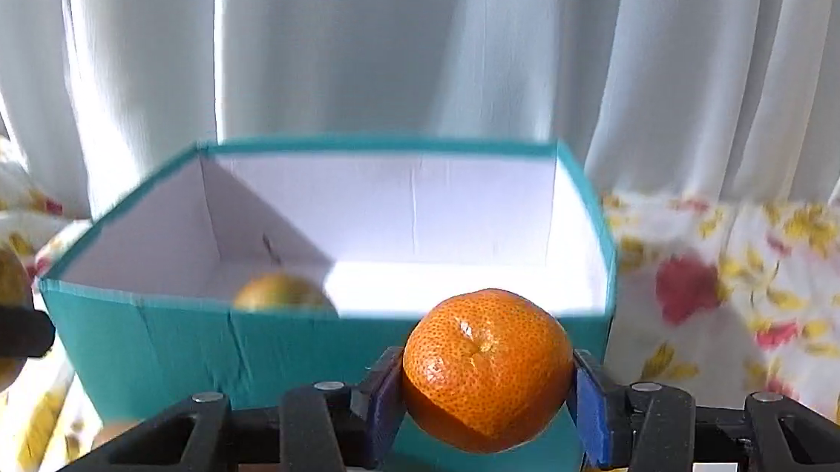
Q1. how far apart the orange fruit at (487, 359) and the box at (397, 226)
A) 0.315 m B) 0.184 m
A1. A) 0.315 m

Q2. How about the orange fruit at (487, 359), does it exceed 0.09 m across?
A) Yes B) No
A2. B) No

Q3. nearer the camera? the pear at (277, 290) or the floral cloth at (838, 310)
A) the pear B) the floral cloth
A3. A) the pear

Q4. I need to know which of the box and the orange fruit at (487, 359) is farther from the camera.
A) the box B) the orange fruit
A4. A) the box

